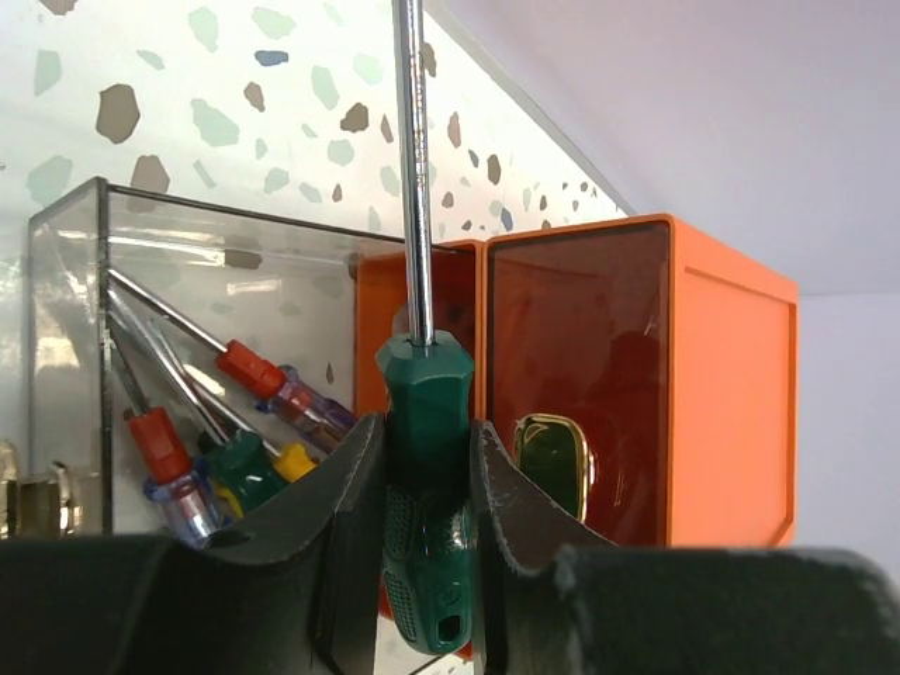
In a mirror-image copy of this picture, where would the green handle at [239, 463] be relative to the green-handled screwdriver at [426, 369]: left or right?
right

After a horizontal flip of the picture, which one should I tell a viewer is the leftmost, the green-handled screwdriver at [426, 369] or the green handle?
the green-handled screwdriver

If someone denied that the green-handled screwdriver at [426, 369] is farther from the camera than the green handle, would they be right or wrong?
right

